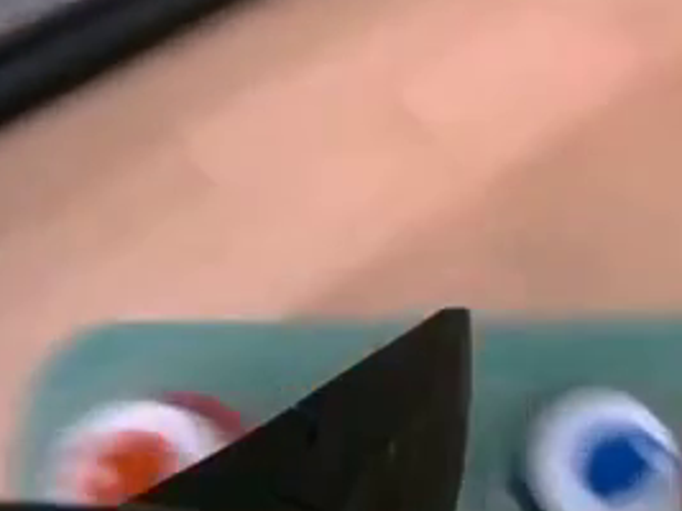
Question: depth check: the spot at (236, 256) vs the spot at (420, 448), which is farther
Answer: The spot at (236, 256).

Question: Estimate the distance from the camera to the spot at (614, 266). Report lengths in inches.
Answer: 10.5 inches.

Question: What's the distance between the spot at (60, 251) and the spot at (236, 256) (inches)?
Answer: 2.0 inches.

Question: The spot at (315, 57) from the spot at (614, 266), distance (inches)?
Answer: 4.9 inches.

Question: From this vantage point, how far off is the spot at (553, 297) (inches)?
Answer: 10.4 inches.

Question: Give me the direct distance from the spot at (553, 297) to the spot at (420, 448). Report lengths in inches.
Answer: 7.6 inches.

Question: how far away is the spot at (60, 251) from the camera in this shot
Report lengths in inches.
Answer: 10.8 inches.

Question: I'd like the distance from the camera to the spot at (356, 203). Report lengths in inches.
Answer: 10.8 inches.

